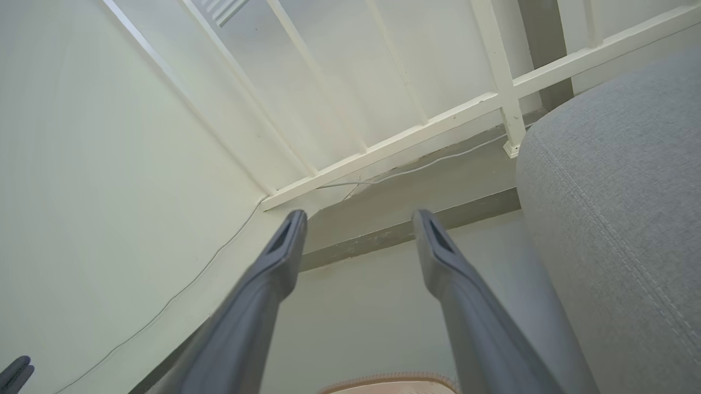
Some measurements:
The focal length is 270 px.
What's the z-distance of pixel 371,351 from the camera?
595 mm.

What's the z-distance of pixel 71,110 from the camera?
686 mm.

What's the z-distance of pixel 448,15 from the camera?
760 mm.

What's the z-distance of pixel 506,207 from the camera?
669 mm.

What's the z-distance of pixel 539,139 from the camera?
357 mm.

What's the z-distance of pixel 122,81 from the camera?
734 mm.

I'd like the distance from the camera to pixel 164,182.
Somewhere near 835 mm.

